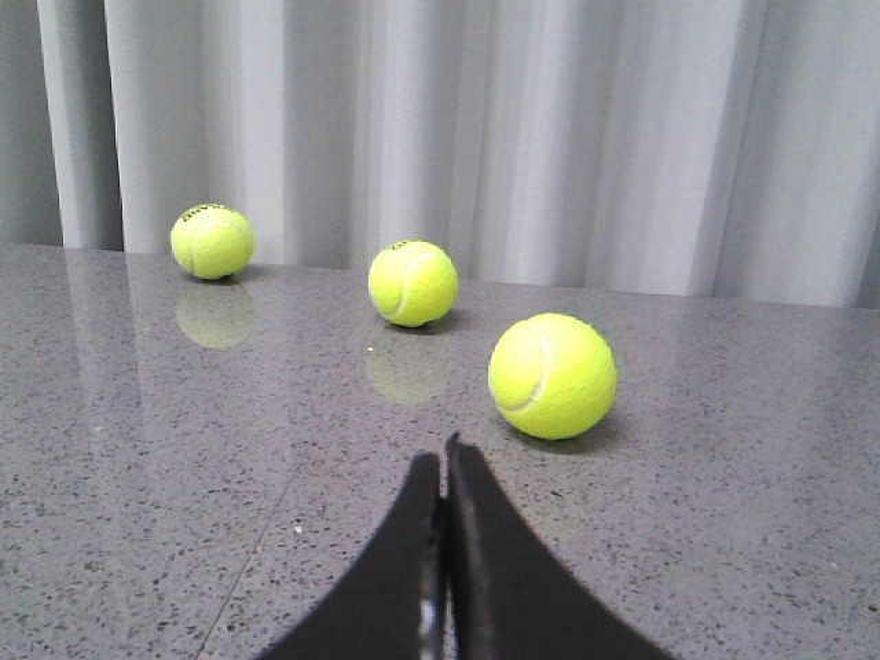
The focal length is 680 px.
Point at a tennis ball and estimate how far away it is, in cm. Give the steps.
Location: (552, 365)
Edges: (490, 389), (614, 364)
Size in pixels = √((614 - 490)² + (389 - 364)²) = 126 px
Physical size ≈ 6.5 cm
Depth = focal length × physical size / size in pixels = 680 × 6.5 / 126 = 35.1 cm
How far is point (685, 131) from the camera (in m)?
0.623
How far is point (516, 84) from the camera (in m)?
0.624
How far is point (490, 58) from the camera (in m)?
0.626
